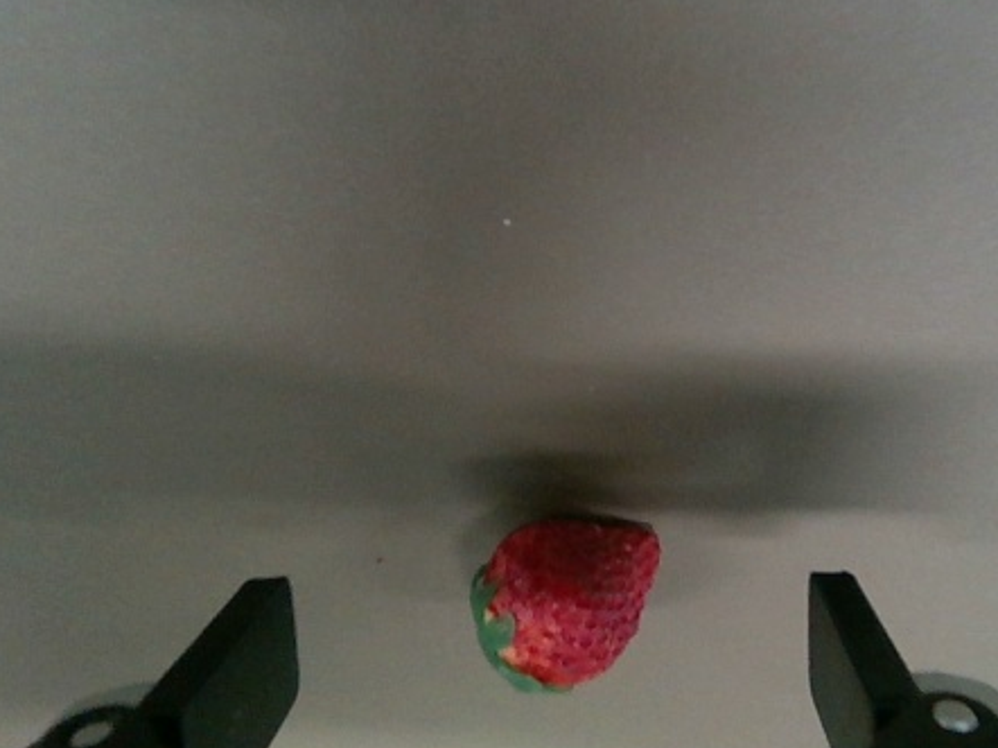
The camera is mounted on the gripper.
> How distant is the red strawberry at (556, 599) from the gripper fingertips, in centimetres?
0.4 centimetres
